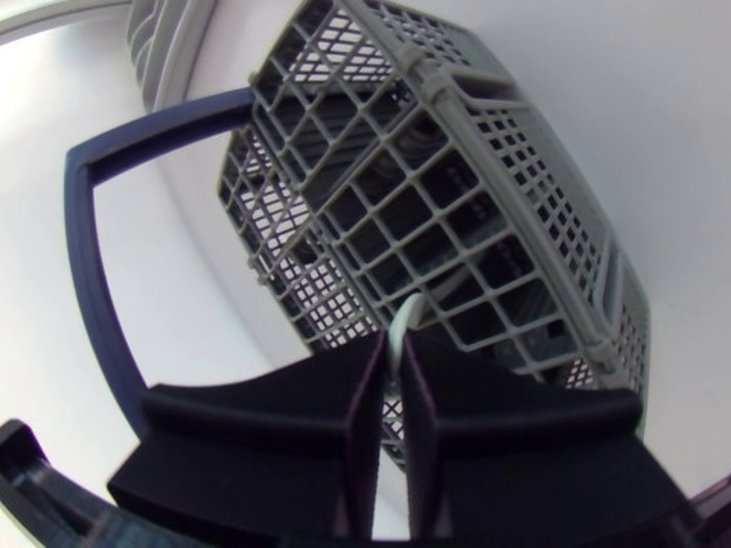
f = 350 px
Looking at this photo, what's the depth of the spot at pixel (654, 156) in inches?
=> The camera is separated from the spot at pixel (654, 156) by 5.0in.
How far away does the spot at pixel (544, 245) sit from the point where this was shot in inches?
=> The distance between the camera and the spot at pixel (544, 245) comes out to 3.6in.
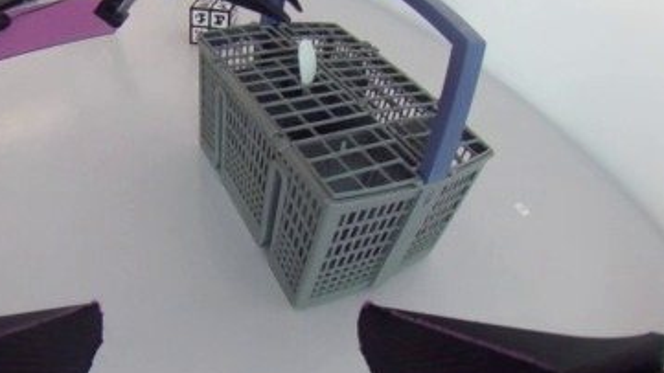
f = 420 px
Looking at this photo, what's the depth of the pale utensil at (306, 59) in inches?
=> The camera is separated from the pale utensil at (306, 59) by 11.4in.
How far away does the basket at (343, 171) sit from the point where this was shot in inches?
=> The distance between the camera and the basket at (343, 171) comes out to 9.6in.
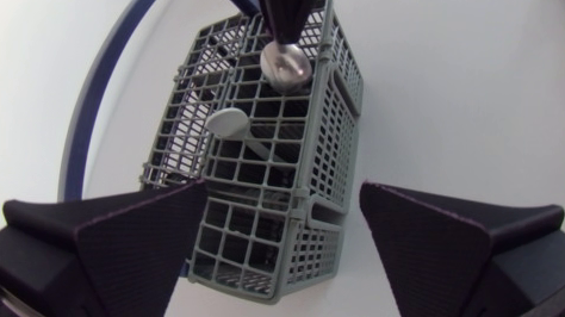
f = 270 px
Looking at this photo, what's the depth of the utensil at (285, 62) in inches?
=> The camera is separated from the utensil at (285, 62) by 6.0in.
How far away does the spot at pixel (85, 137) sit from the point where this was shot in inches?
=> The distance between the camera and the spot at pixel (85, 137) comes out to 3.9in.
